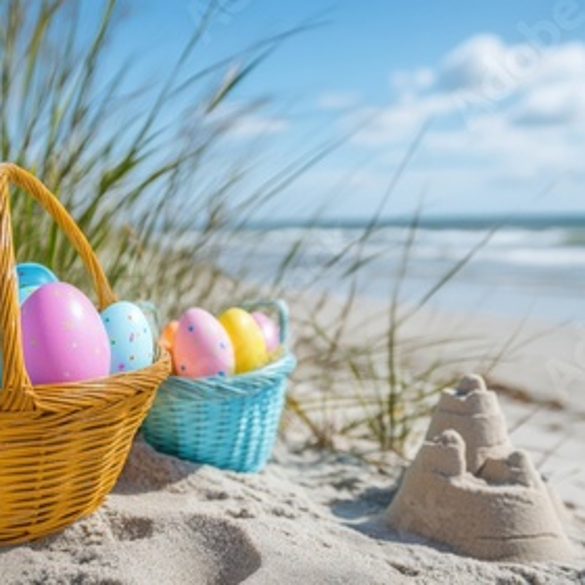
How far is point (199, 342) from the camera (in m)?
0.73
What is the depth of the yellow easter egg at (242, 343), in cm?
76.7
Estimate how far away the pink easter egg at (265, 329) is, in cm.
80.6
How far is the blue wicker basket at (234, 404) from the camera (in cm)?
73.1
